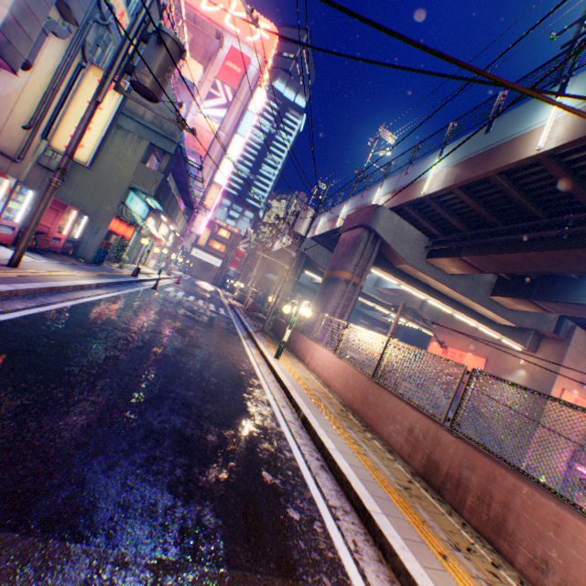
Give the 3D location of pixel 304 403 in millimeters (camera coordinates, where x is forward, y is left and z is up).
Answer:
(6875, -269, -2589)

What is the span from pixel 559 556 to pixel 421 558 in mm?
1743

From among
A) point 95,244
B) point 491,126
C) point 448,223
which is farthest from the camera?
point 448,223

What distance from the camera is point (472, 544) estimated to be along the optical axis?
12.9 ft

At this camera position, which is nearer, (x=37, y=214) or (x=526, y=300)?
(x=37, y=214)

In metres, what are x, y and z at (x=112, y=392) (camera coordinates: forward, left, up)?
(4.13, 2.55, -1.40)

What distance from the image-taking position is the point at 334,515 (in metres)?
3.60

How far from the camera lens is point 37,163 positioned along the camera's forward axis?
10406 millimetres

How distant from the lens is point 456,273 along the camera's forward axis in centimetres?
1739

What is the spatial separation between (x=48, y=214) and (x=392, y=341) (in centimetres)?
1350

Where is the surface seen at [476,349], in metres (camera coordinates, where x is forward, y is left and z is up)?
(26.61, -16.67, -5.11)

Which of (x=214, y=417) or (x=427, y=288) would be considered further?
(x=427, y=288)

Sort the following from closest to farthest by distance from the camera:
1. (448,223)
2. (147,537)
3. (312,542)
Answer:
(147,537) → (312,542) → (448,223)

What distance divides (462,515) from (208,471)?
3.99 m

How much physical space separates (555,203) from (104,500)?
14833 mm

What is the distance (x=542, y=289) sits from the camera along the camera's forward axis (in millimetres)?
15992

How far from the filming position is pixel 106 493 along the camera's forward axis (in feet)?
8.27

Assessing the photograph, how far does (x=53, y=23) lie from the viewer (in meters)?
8.38

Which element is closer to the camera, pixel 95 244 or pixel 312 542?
pixel 312 542

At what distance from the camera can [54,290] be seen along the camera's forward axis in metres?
7.39

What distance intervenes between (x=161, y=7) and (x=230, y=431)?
1104 cm

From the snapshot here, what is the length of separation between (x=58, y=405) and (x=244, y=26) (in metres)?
46.2

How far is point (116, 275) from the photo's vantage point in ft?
45.2
